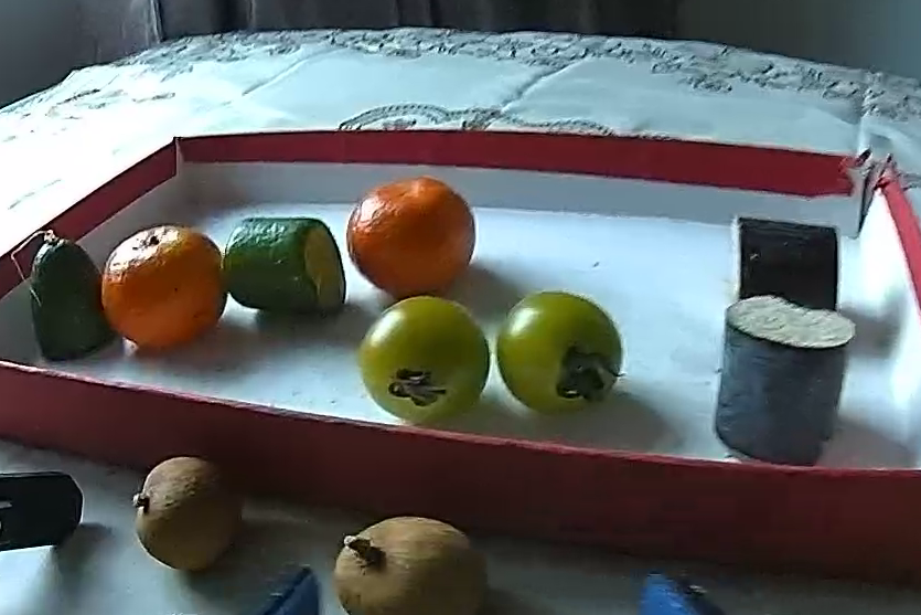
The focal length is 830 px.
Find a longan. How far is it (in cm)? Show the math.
Pixel: (411, 581)
Edge pixels: (344, 610), (482, 555)
Size in the image = sqrt((482 - 344)^2 + (610 - 555)^2) = 149 px
True size: about 3.0 cm
Depth = focal length * true size / size in the image = 830 * 3.0 / 149 = 16.7 cm
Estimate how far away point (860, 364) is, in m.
0.239
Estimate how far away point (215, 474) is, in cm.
18.7
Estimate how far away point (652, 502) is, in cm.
17.1
